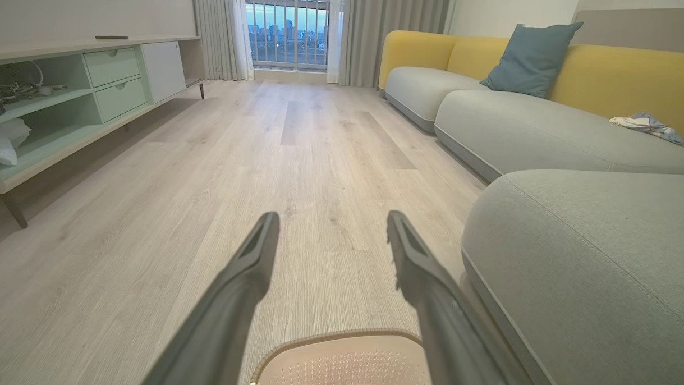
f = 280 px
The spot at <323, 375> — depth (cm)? It's roughly 48.3 centimeters from the lens.
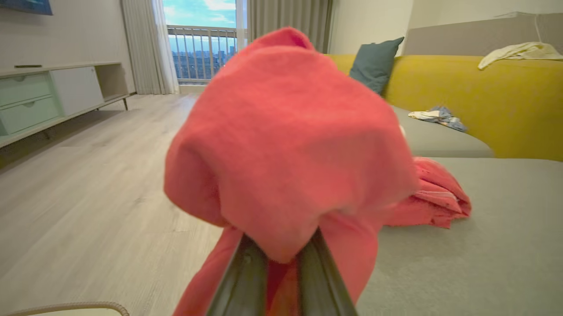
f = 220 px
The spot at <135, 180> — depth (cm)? It's roughly 111.5 centimeters from the lens.
